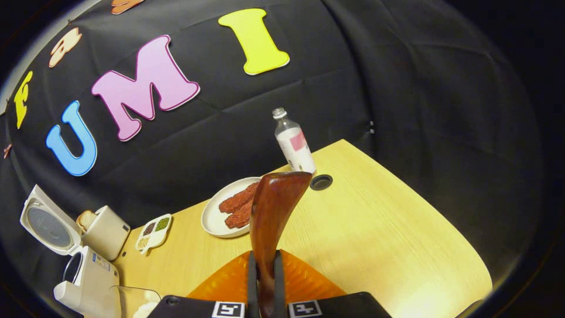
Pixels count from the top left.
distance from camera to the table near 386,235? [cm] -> roughly 22.5 centimetres
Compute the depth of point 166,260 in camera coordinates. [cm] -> roughly 33.4 centimetres
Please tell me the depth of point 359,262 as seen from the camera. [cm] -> roughly 20.5 centimetres
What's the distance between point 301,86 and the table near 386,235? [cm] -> roughly 54.6 centimetres
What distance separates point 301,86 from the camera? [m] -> roughly 0.585 metres
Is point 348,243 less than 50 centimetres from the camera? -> yes
